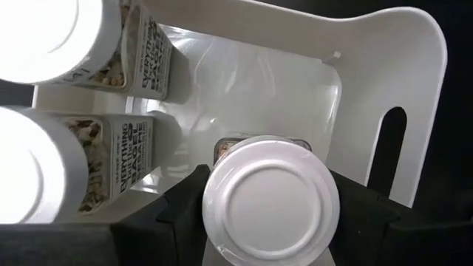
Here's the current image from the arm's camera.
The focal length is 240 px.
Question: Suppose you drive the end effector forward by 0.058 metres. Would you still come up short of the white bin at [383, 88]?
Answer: No.

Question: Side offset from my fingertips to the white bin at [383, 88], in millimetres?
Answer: 74 millimetres to the right.

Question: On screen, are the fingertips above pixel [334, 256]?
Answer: Yes.

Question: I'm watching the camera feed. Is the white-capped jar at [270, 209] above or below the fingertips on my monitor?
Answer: Below.

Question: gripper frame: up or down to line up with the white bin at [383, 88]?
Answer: Up.

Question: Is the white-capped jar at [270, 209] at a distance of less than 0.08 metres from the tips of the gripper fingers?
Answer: Yes.

